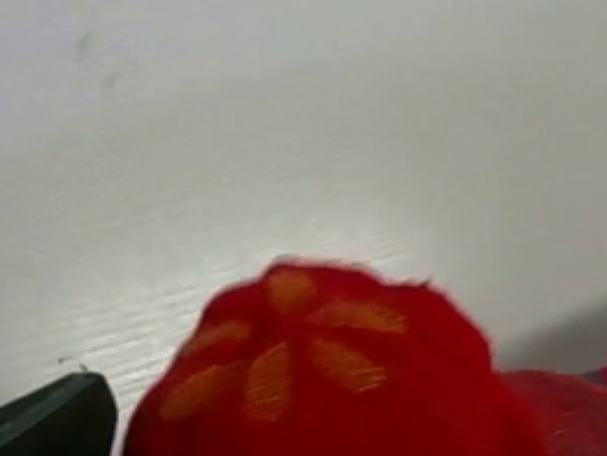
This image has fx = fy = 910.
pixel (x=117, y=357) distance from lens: 0.344 m
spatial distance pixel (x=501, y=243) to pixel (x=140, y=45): 0.180 m
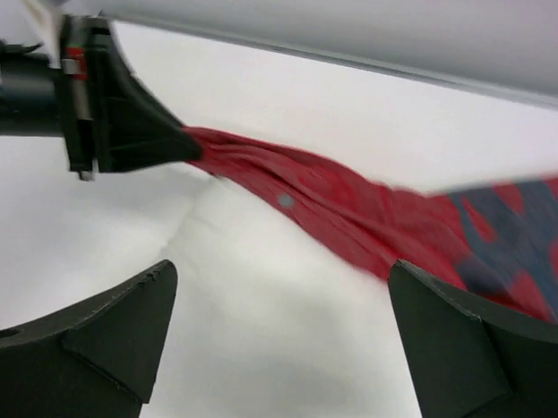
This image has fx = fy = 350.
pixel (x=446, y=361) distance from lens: 0.096 m
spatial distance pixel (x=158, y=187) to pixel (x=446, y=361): 0.420 m
